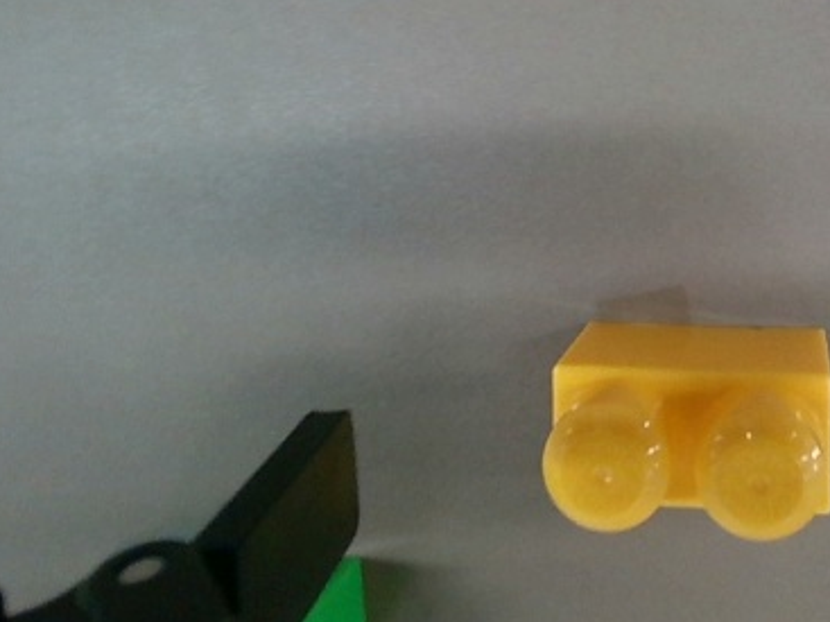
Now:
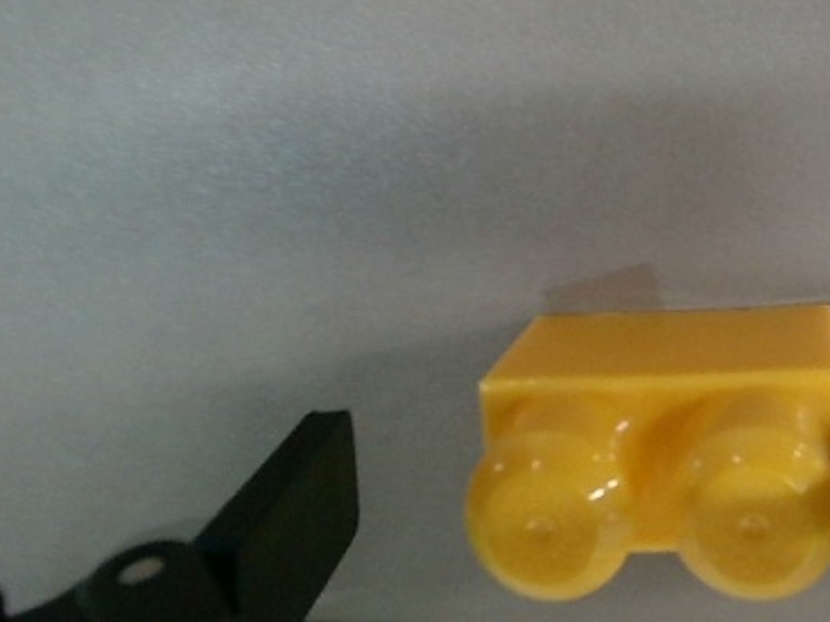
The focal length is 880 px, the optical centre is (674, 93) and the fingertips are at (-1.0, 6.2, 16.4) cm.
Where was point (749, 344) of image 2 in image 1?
[760, 353]
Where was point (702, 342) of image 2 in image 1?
[722, 349]
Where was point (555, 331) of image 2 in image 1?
[605, 333]
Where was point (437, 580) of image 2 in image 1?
[498, 523]
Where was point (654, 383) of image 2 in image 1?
[686, 376]
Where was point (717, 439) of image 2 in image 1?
[734, 420]
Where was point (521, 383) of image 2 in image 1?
[583, 369]
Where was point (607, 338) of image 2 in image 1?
[647, 341]
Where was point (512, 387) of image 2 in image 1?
[576, 372]
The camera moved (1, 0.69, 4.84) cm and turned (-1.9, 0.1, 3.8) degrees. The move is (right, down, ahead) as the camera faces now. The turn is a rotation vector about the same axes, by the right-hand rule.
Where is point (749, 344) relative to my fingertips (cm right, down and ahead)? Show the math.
Same point in image 1: (760, 353)
Lens distortion: small
With the camera's turn undone = (760, 353) rotated by (1.9, -0.1, -3.8) degrees = (774, 315)
Shift in y = 315 - 344 = -29 px
Pixels from centre = 315 - 93 = 222 px
Depth = (focal length * move down - pixels from centre * move ahead) / shift = (880 * 0.69 - 222 * 4.84) / (-29) = (607.2 - 1074.48) / (-29) = -467.28 / (-29) = 16.1 cm
Right of the camera = (x - centre x) * depth / focal length = (749 - 674) * 16.1 / 880 = 1.4 cm
Down from the camera = (y - centre y) * depth / focal length = (344 - 93) * 16.1 / 880 = 4.6 cm
From the fingertips = (right, down, depth) - fingertips = (1.4, 4.6, 16.1) - (-1.0, 6.2, 16.4) = (2.4, -1.6, -0.3) cm
Between the fingers? maybe
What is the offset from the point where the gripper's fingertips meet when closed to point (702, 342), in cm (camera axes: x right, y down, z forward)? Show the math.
Same point in image 1: (722, 349)
Lens distortion: small
With the camera's turn undone = (722, 349) rotated by (1.9, -0.1, -3.8) degrees = (736, 314)
Shift in x = 736 - 702 = 34 px
Pixels from centre = 736 - 674 = 62 px
Depth = (focal length * move right - pixels from centre * move ahead) / shift = (880 * 1 - 62 * 4.84) / 34 = (880 - 300.08) / 34 = 579.92 / 34 = 17.1 cm
Right of the camera = (x - centre x) * depth / focal length = (702 - 674) * 17.1 / 880 = 0.5 cm
Down from the camera = (y - centre y) * depth / focal length = (342 - 93) * 17.1 / 880 = 4.8 cm
From the fingertips = (right, down, depth) - fingertips = (0.5, 4.8, 17.1) - (-1.0, 6.2, 16.4) = (1.5, -1.4, 0.7) cm
Between the fingers? maybe
